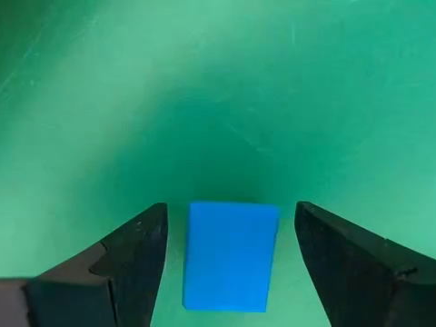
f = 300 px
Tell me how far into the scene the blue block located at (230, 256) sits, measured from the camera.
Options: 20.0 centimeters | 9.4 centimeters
9.4 centimeters
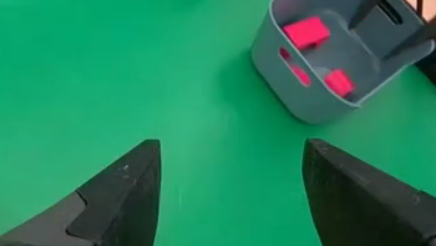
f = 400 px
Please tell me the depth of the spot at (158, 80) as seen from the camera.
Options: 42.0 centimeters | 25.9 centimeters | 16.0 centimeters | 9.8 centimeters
42.0 centimeters
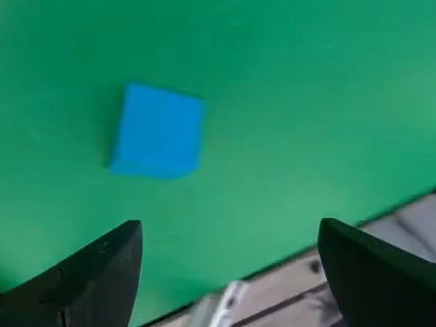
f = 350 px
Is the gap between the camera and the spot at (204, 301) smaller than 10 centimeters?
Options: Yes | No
No
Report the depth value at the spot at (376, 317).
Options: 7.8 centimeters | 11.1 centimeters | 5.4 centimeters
7.8 centimeters
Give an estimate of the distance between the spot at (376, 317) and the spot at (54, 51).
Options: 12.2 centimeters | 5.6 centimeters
12.2 centimeters
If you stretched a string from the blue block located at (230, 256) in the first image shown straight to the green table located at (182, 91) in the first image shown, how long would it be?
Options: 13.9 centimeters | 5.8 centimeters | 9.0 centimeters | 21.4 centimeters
5.8 centimeters
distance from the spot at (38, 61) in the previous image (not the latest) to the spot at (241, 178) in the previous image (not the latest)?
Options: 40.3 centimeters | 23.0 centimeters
23.0 centimeters
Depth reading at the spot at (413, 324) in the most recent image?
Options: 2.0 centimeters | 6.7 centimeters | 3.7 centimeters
6.7 centimeters
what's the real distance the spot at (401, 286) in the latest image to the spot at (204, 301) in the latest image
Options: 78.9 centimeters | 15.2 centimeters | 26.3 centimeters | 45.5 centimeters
15.2 centimeters
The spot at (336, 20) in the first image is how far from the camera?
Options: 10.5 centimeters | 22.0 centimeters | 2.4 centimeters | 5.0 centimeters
10.5 centimeters
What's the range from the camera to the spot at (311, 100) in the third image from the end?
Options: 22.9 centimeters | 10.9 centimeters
10.9 centimeters
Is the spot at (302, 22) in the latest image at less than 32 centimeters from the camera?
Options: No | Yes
Yes
